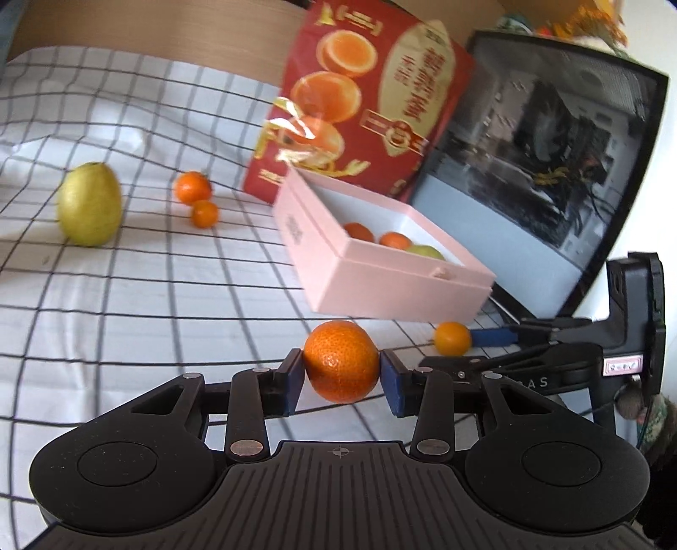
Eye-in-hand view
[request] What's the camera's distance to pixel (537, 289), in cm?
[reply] about 33.9 cm
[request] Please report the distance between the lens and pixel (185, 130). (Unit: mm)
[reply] about 356 mm
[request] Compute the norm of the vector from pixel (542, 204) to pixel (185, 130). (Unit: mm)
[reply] about 514 mm
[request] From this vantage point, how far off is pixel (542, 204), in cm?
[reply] about 38.5 cm
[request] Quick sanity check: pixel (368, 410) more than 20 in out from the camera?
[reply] no
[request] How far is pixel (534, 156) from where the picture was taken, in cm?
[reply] about 37.7 cm
